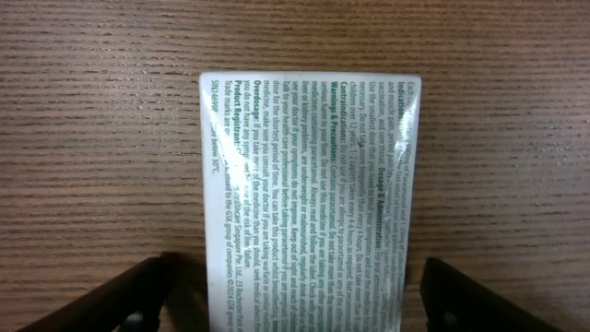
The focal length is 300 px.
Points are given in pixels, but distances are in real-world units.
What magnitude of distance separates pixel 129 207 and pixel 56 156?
28 millimetres

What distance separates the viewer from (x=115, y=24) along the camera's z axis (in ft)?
0.30

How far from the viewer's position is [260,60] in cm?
9.4

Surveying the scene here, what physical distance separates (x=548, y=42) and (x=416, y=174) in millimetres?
59

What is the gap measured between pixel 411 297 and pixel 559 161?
69mm

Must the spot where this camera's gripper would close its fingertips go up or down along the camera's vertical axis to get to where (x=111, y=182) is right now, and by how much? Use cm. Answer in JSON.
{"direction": "up", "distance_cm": 2.9}

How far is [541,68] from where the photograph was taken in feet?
0.32

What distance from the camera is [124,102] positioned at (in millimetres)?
94

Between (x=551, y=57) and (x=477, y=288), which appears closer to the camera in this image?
(x=477, y=288)

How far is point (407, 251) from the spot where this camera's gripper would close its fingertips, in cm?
4.1

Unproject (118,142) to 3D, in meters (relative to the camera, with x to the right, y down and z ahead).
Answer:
(-0.057, -0.008, 0.096)

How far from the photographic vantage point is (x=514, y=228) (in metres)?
0.10

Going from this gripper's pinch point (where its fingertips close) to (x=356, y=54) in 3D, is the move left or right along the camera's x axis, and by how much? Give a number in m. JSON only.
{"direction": "right", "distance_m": 0.020}

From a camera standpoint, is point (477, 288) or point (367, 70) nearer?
point (477, 288)

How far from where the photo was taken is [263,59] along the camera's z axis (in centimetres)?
9.4

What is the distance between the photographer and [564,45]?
0.314 ft

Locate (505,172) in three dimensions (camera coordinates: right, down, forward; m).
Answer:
(0.071, 0.002, 0.101)

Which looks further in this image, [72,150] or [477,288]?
[72,150]

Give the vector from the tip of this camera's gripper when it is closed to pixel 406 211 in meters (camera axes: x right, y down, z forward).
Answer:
(0.037, -0.019, 0.002)

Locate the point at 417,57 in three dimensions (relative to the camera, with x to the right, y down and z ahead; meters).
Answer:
(0.039, -0.035, 0.095)

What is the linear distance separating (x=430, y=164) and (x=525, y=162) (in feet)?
0.11

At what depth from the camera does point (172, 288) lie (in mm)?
103

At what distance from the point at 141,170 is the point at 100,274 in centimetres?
4.0

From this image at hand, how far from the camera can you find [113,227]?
10.0 centimetres
